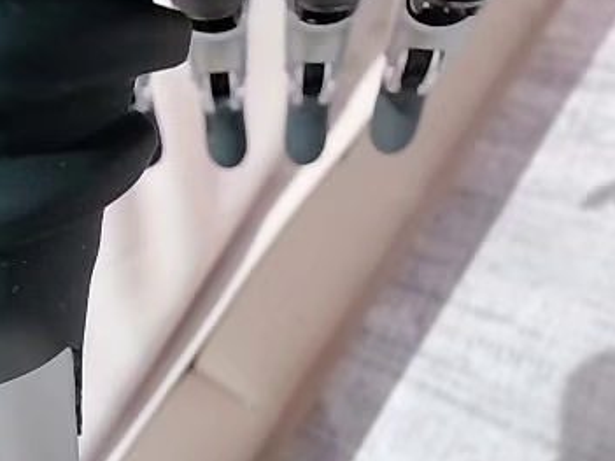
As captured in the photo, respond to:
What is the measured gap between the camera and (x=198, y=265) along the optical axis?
14.32 inches

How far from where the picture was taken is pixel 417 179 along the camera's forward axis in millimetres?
469

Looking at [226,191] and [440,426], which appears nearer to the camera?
[226,191]

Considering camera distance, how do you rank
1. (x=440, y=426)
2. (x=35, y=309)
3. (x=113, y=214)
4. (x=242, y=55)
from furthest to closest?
1. (x=440, y=426)
2. (x=113, y=214)
3. (x=242, y=55)
4. (x=35, y=309)

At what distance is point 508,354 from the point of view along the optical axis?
62.9 centimetres

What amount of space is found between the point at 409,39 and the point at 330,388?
52.0 cm

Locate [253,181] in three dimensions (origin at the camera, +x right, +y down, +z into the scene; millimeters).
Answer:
(-38, -34, 386)

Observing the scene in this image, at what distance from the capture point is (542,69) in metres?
0.819

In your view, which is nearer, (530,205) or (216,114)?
(216,114)

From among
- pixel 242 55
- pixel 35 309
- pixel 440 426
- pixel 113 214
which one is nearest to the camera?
pixel 35 309

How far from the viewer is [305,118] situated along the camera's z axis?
7.02 inches

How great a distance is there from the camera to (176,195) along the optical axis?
0.337m

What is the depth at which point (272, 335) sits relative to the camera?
40.2cm

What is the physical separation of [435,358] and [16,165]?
629 millimetres

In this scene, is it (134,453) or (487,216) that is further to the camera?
(487,216)

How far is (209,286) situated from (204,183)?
0.252ft

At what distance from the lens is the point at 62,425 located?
0.061 metres

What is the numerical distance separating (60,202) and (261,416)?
0.364m

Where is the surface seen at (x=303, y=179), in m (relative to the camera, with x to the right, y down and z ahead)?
(-0.004, -0.038, 0.433)

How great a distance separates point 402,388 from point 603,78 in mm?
489

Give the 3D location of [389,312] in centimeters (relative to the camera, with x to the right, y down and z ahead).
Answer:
(9.5, 9.8, 66.4)

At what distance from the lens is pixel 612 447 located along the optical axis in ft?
1.880

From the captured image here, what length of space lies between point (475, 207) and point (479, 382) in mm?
221
